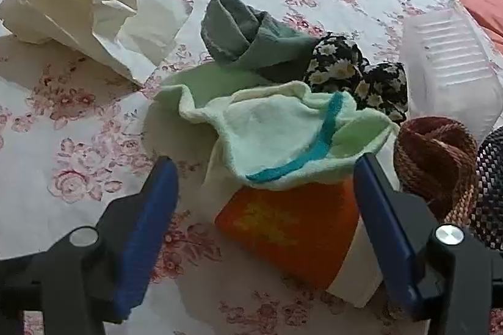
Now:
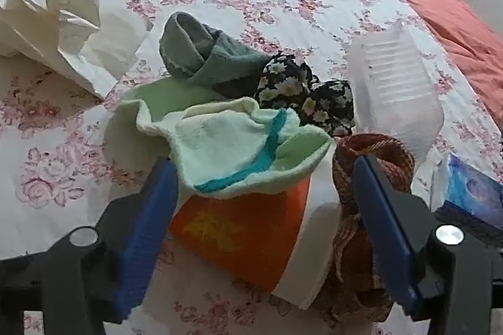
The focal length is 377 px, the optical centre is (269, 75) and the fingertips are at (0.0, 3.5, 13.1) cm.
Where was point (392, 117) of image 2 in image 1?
[451, 99]
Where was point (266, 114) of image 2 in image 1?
[319, 98]
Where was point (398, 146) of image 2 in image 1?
[463, 130]
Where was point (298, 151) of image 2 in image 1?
[357, 137]
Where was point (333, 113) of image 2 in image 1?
[387, 97]
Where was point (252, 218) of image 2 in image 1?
[307, 210]
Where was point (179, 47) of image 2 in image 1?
[222, 29]
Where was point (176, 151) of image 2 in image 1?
[224, 138]
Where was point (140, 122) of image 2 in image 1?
[183, 108]
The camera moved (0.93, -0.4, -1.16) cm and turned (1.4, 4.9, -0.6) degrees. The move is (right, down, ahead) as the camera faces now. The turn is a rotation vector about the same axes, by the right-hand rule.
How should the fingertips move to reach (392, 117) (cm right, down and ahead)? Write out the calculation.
In image 1: (451, 99)
Lens distortion: too large to triangulate
Estimated depth ≈ 17.4 cm
Right of the camera ≈ 5.9 cm
Down from the camera ≈ 2.0 cm
Offset = (right, down, depth) − fingertips = (5.9, 2.0, 17.4) − (0.0, 3.5, 13.1) = (5.9, -1.5, 4.3) cm
Between the fingers? no
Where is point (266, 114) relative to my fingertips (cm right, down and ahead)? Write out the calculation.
In image 1: (319, 98)
Lens distortion: small
Without the rotation = (319, 98) rotated by (-1.4, -4.9, 0.6) degrees = (286, 107)
Shift in x = 286 − 266 = 20 px
Pixels from centre = 286 − 269 = 17 px
Depth = (focal length × move right − pixels from centre × move ahead) ÷ shift = (377 × 0.93 − 17 × (-1.16)) ÷ 20 = (350.61 − (-19.72)) ÷ 20 = 370.33 ÷ 20 = 18.5 cm
Right of the camera = (x − centre x) × depth ÷ focal length = (266 − 269) × 18.5 ÷ 377 = -0.1 cm
Down from the camera = (y − centre y) × depth ÷ focal length = (114 − 75) × 18.5 ÷ 377 = 1.9 cm
Offset = (right, down, depth) − fingertips = (-0.1, 1.9, 18.5) − (0.0, 3.5, 13.1) = (-0.1, -1.6, 5.4) cm
Between the fingers? no
